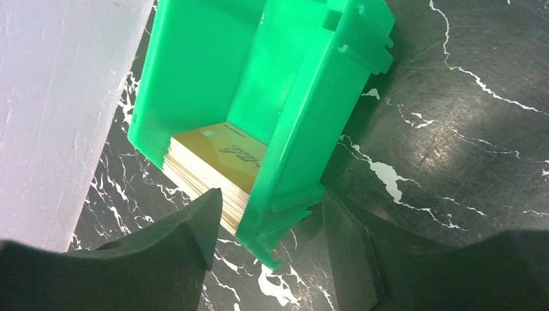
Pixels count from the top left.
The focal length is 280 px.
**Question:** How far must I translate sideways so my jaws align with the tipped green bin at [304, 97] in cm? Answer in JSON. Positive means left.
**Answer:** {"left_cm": -2.0}

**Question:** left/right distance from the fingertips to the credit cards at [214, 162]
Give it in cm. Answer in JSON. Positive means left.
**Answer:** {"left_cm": 3.1}

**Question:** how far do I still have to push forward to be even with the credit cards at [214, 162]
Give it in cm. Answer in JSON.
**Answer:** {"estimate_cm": 3.4}

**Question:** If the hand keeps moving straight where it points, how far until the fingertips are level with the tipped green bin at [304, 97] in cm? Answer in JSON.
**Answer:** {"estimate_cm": 1.2}

